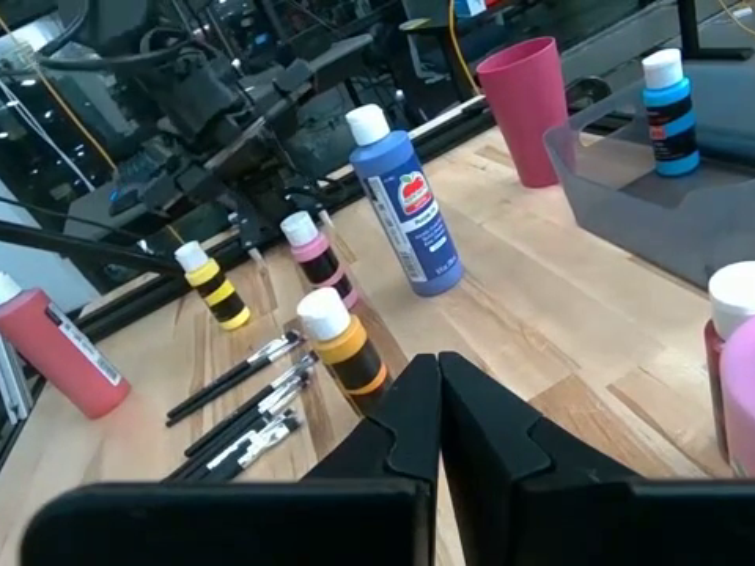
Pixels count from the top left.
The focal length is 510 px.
In a y-up frame laid over the photo, is the y component of the offset vector from the red cup toward the red bottle located at <27, 316> positive or negative?
negative
Scanning the photo from the right edge inward, does the blue bottle located at <383, 158> show up earlier than the red cup?
no
Assuming the lens faces south, is the red cup east or west of the red bottle located at <27, 316>?
west
Which direction would be a mistaken instruction for sliding from the blue bottle located at <383, 158> over to the red bottle located at <27, 316> in this image, right or left?
right
Which of the blue bottle located at <383, 158> or the red cup has the larger y coordinate if y increases downward in the image?
the blue bottle
